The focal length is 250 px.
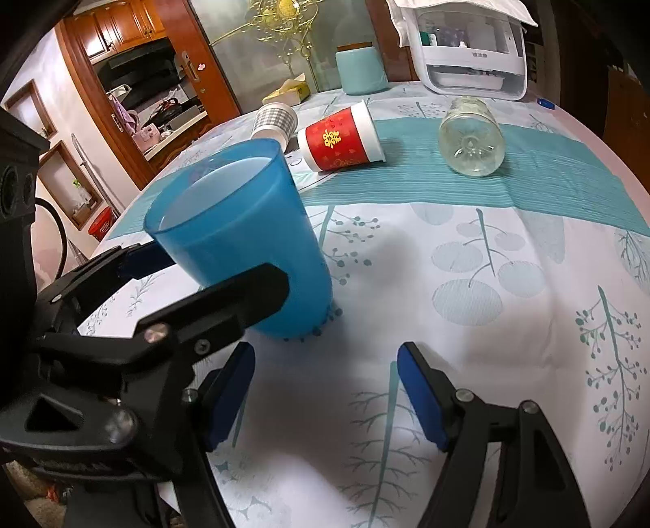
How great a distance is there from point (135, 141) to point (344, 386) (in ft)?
5.092

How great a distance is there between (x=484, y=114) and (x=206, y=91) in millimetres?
946

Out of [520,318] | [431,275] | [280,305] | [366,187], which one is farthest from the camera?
[366,187]

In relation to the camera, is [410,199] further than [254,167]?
Yes

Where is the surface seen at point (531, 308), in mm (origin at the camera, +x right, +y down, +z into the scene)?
(124, 17, 111)

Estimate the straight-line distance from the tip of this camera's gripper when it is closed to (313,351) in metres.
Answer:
0.014

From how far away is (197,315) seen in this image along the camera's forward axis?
0.066 meters

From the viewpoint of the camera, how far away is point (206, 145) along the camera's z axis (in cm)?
55.2

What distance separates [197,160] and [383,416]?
23.84 inches

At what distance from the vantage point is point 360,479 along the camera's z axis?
90 millimetres

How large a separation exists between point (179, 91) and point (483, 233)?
2688 millimetres

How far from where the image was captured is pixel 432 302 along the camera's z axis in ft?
0.446

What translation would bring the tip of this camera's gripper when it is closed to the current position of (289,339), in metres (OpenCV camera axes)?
(-0.024, 0.000, 0.018)

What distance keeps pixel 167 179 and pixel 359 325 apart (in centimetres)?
59.9

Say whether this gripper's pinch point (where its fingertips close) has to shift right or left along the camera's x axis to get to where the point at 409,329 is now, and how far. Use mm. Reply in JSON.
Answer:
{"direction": "right", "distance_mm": 45}

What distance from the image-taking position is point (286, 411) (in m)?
0.121

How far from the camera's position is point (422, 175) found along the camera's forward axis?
8.29 inches

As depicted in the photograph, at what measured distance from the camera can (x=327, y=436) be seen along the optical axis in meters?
0.108

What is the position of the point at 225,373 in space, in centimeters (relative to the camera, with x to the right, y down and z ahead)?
(-3.9, 3.7, 8.7)

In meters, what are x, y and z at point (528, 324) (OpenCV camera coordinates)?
(0.117, 0.026, 0.107)

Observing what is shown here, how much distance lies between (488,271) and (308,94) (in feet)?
2.360

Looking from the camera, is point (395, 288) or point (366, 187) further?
point (366, 187)

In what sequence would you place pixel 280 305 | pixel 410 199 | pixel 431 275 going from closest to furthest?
pixel 280 305
pixel 431 275
pixel 410 199

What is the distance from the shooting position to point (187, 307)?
63 millimetres

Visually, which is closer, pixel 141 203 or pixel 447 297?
pixel 447 297

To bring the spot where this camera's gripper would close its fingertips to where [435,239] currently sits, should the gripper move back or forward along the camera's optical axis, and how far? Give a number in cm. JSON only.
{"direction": "forward", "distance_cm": 3.3}

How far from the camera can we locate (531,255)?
0.426 feet
